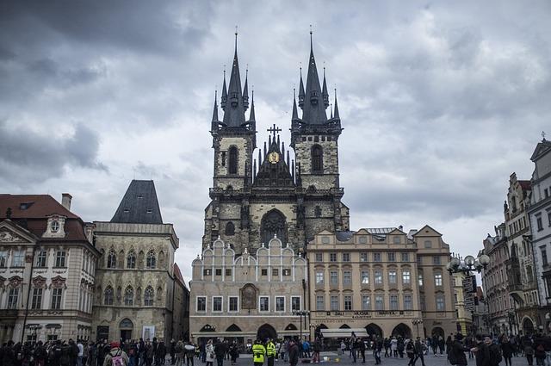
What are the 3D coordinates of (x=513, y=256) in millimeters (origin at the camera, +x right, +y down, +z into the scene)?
(23800, 7316, 57250)

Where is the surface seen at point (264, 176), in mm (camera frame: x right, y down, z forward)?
(-1484, -949, 78938)

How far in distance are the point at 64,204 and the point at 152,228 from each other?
9041 millimetres

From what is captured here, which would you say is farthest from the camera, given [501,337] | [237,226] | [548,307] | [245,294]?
[237,226]

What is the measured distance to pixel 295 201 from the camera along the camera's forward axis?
7606 cm

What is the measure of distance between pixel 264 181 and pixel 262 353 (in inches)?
2174

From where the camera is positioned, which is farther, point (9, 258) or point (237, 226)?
point (237, 226)

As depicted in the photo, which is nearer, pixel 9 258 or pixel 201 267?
pixel 9 258

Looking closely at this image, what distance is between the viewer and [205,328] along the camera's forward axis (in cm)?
5884

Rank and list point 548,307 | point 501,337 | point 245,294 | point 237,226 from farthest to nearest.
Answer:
point 237,226 → point 245,294 → point 548,307 → point 501,337

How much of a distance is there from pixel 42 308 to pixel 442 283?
4136 cm

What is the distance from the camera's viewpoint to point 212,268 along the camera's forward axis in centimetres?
6081

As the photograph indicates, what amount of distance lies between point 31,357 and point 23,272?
2396 cm

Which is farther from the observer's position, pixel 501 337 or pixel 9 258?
pixel 9 258

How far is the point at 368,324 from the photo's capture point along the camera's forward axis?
6053cm

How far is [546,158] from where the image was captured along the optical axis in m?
50.5

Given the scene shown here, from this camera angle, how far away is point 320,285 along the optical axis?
6125cm

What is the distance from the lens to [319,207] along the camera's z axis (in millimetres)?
76688

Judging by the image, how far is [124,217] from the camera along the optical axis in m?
59.9

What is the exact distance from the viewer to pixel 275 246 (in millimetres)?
61938

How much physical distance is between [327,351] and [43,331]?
2349 cm

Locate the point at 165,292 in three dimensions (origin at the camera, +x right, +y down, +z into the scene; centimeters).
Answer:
(-1102, 1098, 5750)

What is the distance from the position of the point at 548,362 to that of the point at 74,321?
1480 inches
